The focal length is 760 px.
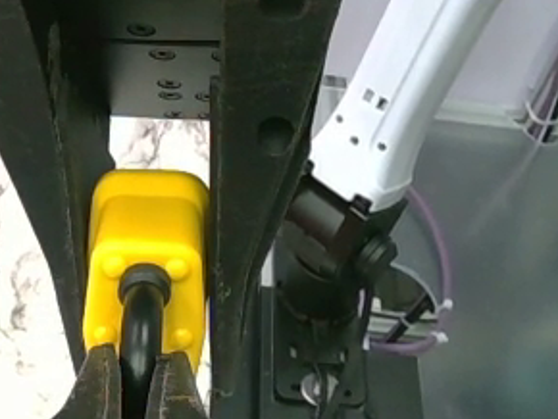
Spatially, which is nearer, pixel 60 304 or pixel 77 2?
pixel 77 2

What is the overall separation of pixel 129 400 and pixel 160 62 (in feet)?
0.323

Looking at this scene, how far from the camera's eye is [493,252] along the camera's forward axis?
2.355 feet

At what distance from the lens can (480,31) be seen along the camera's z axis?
1.557ft

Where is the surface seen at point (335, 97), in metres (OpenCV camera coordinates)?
(0.057, -0.118, 0.833)

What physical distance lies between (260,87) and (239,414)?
44.6 cm

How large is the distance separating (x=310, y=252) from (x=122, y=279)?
0.401 m

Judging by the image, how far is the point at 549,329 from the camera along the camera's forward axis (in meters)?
0.666

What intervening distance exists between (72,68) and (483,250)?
1.965 ft

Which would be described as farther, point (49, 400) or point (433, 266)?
point (433, 266)

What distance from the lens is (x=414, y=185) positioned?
2.504 ft

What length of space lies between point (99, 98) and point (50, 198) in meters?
0.042

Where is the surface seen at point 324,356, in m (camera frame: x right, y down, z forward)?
(0.034, 0.116, 0.594)

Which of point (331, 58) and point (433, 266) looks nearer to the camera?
point (433, 266)

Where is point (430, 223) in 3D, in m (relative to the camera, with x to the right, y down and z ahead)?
(0.138, 0.015, 0.729)

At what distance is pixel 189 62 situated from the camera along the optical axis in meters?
0.186

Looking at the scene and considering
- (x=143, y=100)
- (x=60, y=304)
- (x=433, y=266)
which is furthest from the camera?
(x=433, y=266)

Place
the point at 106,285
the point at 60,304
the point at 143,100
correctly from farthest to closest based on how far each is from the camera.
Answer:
the point at 143,100 → the point at 60,304 → the point at 106,285

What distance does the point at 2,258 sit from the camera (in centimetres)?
61.3

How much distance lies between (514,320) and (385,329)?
0.116m

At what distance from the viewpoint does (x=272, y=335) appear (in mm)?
602

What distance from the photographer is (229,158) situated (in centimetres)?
16.2

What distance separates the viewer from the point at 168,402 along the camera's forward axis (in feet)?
0.364
